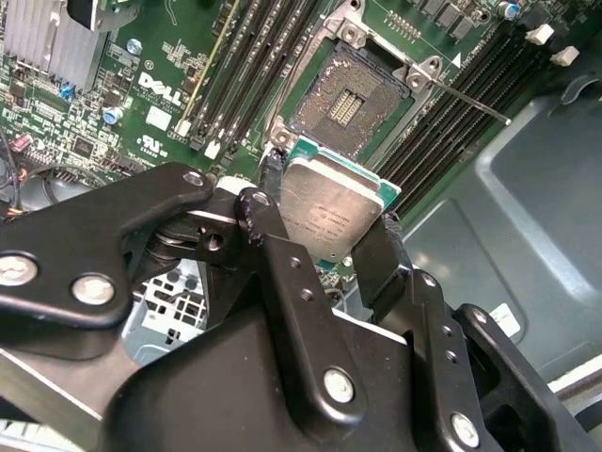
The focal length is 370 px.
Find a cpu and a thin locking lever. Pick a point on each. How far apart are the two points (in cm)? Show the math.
Cpu: at (331, 210), depth ~ 14.7 cm
Thin locking lever: at (470, 103), depth ~ 22.0 cm
Offset across the image ~ 11.1 cm
Depth offset = 22.0 - 14.7 = 7.3 cm
Straight-line distance = sqrt(offset across the image**2 + depth offset**2) = sqrt(11.1**2 + 7.3**2) = 13.3 cm
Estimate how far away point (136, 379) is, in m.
0.057
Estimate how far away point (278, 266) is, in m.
0.082
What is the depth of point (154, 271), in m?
0.102
